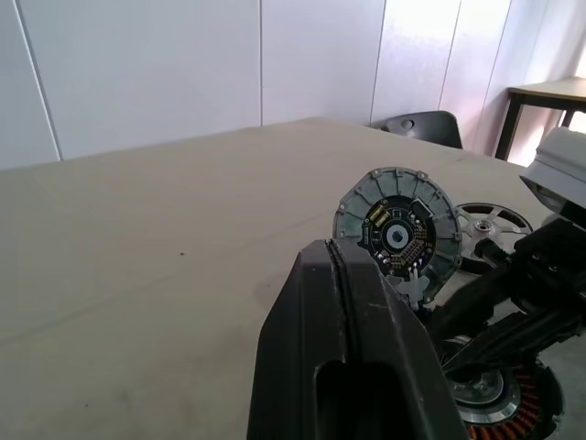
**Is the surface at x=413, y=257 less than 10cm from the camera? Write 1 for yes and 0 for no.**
0

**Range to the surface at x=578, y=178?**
Close to 14.6cm.

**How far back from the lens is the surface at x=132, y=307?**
Roughly 25.6cm from the viewpoint.

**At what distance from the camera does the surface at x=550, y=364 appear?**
Maybe 22.3cm.

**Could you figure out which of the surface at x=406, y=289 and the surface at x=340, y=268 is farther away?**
The surface at x=406, y=289 is further.

